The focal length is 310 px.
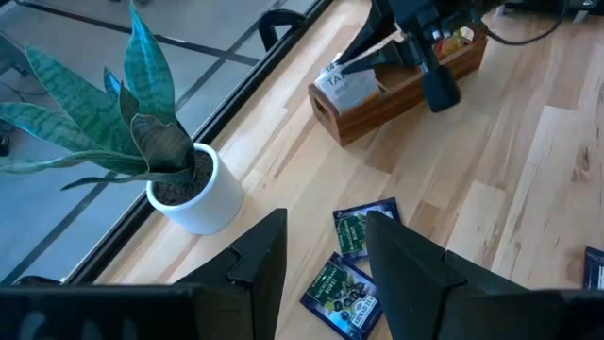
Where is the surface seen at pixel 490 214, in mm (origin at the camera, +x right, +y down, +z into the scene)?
(203, 46, 331)

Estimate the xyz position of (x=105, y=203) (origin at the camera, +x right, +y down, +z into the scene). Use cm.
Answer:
(-109.0, 16.9, 166.4)

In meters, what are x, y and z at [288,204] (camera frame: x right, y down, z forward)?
(-0.020, 0.041, 0.395)

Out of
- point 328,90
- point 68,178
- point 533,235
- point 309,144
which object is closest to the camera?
point 533,235

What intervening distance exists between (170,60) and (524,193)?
254.7 cm

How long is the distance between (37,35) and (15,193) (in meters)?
2.15

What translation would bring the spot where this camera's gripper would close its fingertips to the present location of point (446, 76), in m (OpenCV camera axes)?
(0.122, -0.107, 0.171)

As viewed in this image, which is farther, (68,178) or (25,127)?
(68,178)

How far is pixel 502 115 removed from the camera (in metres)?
0.40

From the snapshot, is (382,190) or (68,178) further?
(68,178)

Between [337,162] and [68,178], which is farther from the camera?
[68,178]

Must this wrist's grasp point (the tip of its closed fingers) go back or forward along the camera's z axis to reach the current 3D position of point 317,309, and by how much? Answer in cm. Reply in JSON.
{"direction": "forward", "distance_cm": 20.6}

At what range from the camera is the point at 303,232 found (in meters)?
0.37

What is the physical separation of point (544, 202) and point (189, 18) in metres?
3.02

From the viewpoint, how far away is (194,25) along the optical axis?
258.6 cm

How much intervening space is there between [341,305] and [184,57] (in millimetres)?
2468

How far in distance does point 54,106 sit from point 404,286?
2.94 meters

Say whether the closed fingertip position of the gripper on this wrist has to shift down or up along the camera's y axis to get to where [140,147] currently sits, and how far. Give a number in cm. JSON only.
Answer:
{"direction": "up", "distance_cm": 3.7}

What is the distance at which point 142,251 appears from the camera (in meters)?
0.40

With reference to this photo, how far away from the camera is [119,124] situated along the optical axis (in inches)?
11.46

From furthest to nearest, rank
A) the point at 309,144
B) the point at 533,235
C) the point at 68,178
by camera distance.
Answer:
1. the point at 68,178
2. the point at 309,144
3. the point at 533,235

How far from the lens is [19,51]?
2305 millimetres

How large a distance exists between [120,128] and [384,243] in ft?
0.96

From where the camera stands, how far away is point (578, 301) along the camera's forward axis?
35mm

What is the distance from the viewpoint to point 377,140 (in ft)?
1.38

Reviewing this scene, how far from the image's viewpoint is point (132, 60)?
290 millimetres

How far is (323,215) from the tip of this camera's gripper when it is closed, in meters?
0.27
